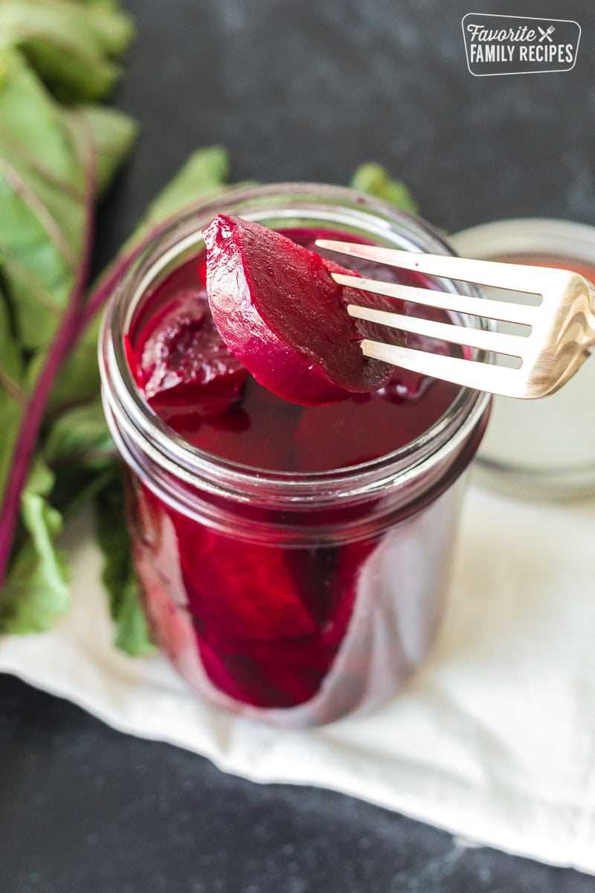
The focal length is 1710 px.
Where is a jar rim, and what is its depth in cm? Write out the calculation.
Position in the image: (244, 474)
Endpoints: (102, 327), (487, 394)
Size in pixels = sqrt((487 - 102)^2 + (394 - 327)^2) = 391 px
Physical size ≈ 8.7 cm
Distance from the camera = focal length * physical size / size in pixels = 1710 * 8.7 / 391 = 38.0 cm
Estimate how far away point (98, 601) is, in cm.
45.9
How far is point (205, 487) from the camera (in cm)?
36.8
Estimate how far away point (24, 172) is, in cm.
48.1
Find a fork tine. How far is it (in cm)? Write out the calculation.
Position in the image: (457, 267)
Endpoints: (316, 244), (566, 283)
Size in pixels = sqrt((566 - 316)^2 + (283 - 244)^2) = 253 px
Physical size ≈ 5.1 cm
Distance from the camera = focal length * physical size / size in pixels = 1710 * 5.1 / 253 = 34.5 cm
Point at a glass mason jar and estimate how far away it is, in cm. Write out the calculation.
Position in the image: (282, 513)
Endpoints: (242, 192), (314, 723)
Size in pixels = sqrt((314 - 242)^2 + (723 - 192)^2) = 536 px
Physical size ≈ 12.5 cm
Distance from the camera = focal length * physical size / size in pixels = 1710 * 12.5 / 536 = 39.9 cm
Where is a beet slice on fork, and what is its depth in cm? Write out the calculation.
Position in the image: (288, 314)
Endpoints: (210, 223), (356, 391)
Size in pixels = sqrt((356 - 210)^2 + (391 - 223)^2) = 223 px
Physical size ≈ 4.6 cm
Distance from the camera = focal length * physical size / size in pixels = 1710 * 4.6 / 223 = 35.3 cm
